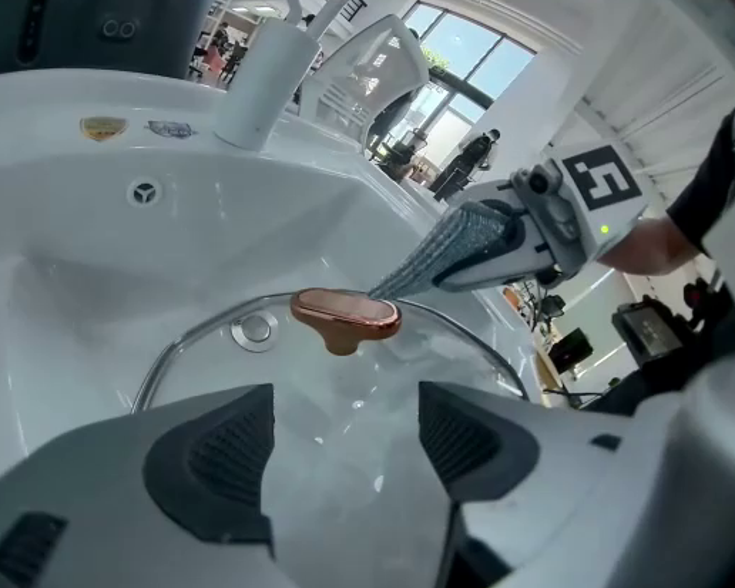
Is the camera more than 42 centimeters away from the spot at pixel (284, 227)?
No.
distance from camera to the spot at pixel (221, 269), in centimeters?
22 centimeters.
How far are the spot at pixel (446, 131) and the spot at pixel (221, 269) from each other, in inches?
210 inches.
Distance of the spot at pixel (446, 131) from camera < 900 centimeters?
Yes.
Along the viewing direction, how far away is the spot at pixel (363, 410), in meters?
0.25 meters.
